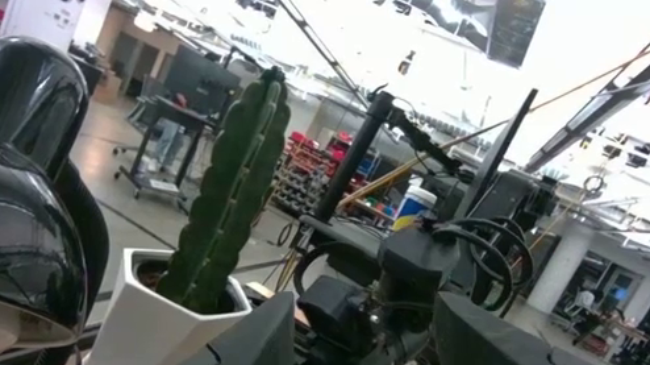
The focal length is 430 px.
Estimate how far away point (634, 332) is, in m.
4.218
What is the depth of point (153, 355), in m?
0.383
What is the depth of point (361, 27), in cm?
414.8
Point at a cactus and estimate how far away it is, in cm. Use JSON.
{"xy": [228, 204], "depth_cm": 39.3}
